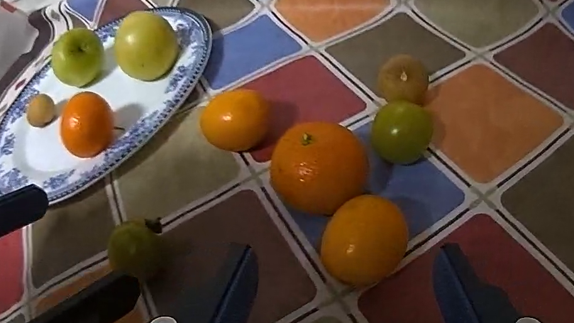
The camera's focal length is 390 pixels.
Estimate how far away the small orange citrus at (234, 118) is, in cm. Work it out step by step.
Real span ≈ 3.1 cm
Edge pixels: (234, 90), (234, 151)
Apparent span = 151 - 90 = 61 px
Distance from the camera = focal length × real span / apparent span = 390 × 3.1 / 61 = 19.8 cm
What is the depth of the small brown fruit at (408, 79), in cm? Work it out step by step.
Real span ≈ 2.6 cm
Edge pixels: (377, 76), (428, 81)
Apparent span = √((428 - 377)² + (81 - 76)²) = 51 px
Distance from the camera = focal length × real span / apparent span = 390 × 2.6 / 51 = 19.9 cm
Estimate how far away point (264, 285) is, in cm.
15.2
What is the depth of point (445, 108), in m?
0.204
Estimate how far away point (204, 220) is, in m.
0.176
